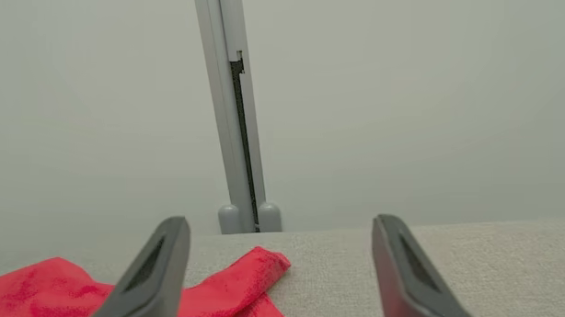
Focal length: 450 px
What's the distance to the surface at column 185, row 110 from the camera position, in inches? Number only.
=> 29.3
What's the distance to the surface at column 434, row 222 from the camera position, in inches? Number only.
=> 31.1
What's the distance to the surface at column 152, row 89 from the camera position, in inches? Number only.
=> 28.9
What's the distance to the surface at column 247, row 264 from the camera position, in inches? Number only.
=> 13.2
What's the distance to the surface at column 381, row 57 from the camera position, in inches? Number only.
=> 27.4
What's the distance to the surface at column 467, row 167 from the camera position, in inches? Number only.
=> 29.6
